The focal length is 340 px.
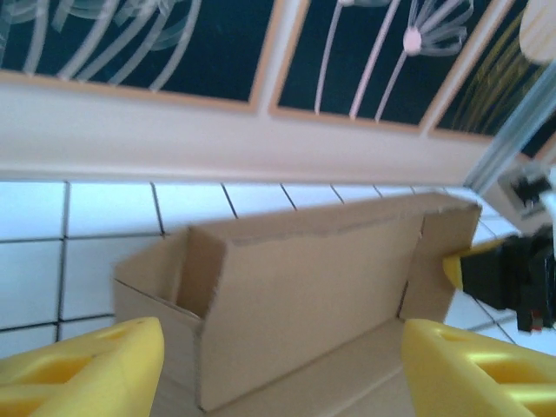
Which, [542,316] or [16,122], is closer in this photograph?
[542,316]

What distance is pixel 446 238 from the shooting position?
34.7 cm

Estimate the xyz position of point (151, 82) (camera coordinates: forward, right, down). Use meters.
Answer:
(0.420, -0.153, -0.158)

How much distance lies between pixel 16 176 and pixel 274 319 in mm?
355

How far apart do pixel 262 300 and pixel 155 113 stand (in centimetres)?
31.1

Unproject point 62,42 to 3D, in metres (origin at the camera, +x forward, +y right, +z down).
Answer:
(0.361, -0.228, -0.179)

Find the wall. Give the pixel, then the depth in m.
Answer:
[305,287], 0.279 m

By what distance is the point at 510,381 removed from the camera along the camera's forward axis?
0.07m

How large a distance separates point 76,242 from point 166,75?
0.731ft

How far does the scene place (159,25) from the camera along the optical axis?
384 millimetres

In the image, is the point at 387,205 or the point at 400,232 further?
the point at 400,232

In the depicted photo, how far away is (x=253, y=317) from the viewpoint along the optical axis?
25.4cm

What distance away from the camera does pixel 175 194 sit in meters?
0.46

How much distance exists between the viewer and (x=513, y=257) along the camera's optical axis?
0.943ft

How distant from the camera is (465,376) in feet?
0.21

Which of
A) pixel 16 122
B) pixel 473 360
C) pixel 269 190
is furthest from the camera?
pixel 269 190

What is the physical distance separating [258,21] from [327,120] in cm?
19.5

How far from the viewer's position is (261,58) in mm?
452
